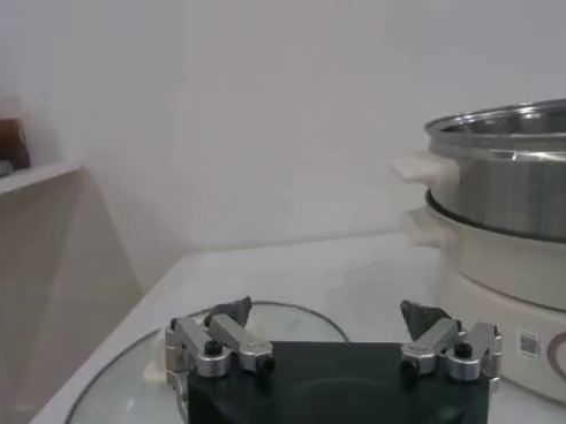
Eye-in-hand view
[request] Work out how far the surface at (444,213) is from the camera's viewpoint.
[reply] 32.5 centimetres
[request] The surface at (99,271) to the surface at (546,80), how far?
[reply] 86.8 centimetres
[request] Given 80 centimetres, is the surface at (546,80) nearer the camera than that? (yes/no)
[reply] Yes
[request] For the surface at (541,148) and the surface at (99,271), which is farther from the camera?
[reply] The surface at (99,271)
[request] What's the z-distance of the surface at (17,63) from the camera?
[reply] 67.4 centimetres
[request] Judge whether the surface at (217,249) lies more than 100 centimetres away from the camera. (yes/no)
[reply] No
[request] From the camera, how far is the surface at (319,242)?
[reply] 67.6 centimetres
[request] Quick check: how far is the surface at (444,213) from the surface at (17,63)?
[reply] 72.7 centimetres
